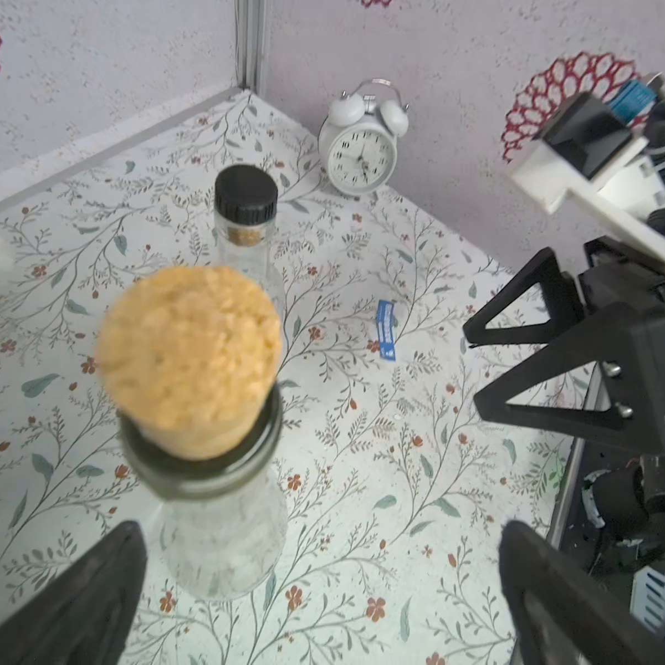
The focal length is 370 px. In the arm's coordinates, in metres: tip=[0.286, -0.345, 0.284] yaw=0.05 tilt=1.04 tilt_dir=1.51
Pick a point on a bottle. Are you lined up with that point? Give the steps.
Bottle: at (244, 188)
Spot straight below the gripper: (268, 567)
Gap right in the picture: about -0.037 m
Gap up in the picture: about 0.132 m
Picture right, in the arm's axes = (cos(yaw), sin(yaw)) = (cos(0.05), sin(0.05)) = (0.999, 0.050)
Picture up, in the arm's axes = (-sin(yaw), cos(yaw)) = (-0.050, 0.999)
Move = gap right * picture right + gap up * picture up = -0.037 * (0.999, 0.050) + 0.132 * (-0.050, 0.999) = (-0.044, 0.130) m
New position = tip + move = (0.286, -0.345) + (-0.044, 0.130) = (0.242, -0.215) m
Distance to move = sqrt((-0.044)^2 + 0.130^2) = 0.137 m
Lined up (within 0.02 m)? 0.137 >= 0.02, so no
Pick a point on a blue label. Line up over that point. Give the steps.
Blue label: at (384, 312)
Spot straight below the gripper: (268, 567)
Gap right in the picture: about 0.122 m
Gap up in the picture: about 0.259 m
Picture right, in the arm's axes = (cos(yaw), sin(yaw)) = (cos(0.05), sin(0.05)) = (0.999, 0.050)
Picture up, in the arm's axes = (-sin(yaw), cos(yaw)) = (-0.050, 0.999)
Move = gap right * picture right + gap up * picture up = 0.122 * (0.999, 0.050) + 0.259 * (-0.050, 0.999) = (0.109, 0.265) m
New position = tip + move = (0.286, -0.345) + (0.109, 0.265) = (0.395, -0.080) m
Distance to move = sqrt(0.109^2 + 0.265^2) = 0.287 m
Lined up before the move (within 0.02 m)? 0.287 >= 0.02, so no
